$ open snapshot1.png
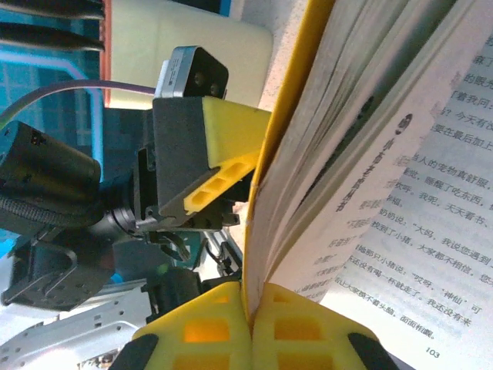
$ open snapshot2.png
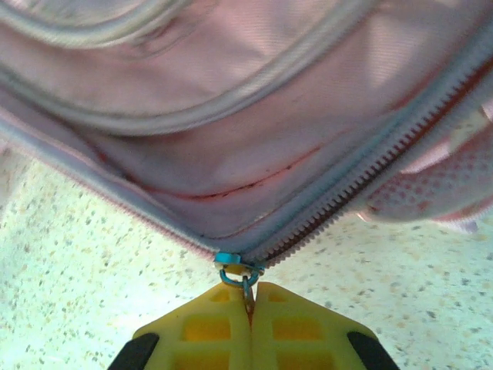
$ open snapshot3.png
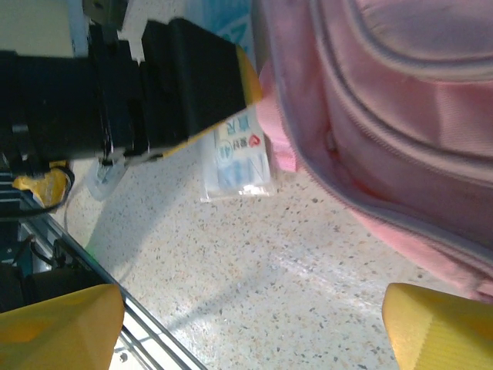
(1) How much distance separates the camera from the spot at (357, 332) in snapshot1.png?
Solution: Approximately 2.5 in.
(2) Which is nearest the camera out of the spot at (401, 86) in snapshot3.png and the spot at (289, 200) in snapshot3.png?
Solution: Going with the spot at (401, 86) in snapshot3.png.
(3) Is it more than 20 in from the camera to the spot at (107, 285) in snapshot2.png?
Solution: No
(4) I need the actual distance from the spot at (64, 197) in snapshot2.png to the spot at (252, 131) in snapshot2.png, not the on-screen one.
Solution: Just about 5.0 in.
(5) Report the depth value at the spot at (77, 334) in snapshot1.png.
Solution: 14.5 in or so.
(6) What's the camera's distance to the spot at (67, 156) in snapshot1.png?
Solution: 8.1 in, roughly.
